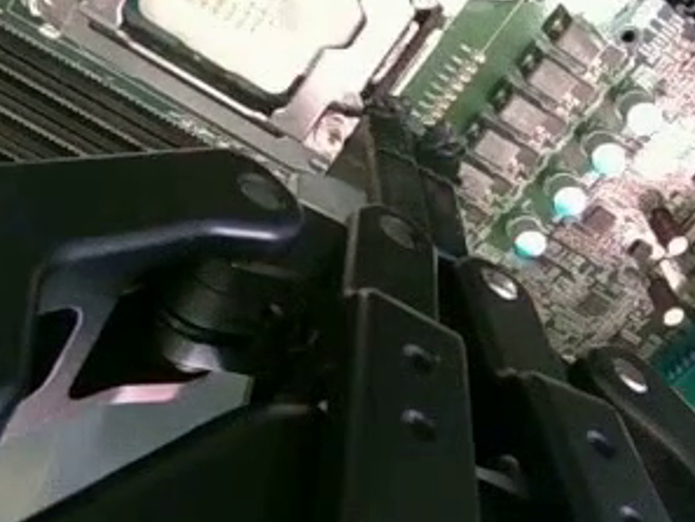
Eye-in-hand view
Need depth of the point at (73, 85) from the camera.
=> 21.5 cm
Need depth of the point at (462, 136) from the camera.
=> 22.5 cm
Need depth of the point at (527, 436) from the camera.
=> 9.5 cm
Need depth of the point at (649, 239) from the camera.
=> 24.1 cm
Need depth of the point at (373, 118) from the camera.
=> 15.7 cm
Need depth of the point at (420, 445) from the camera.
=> 8.1 cm
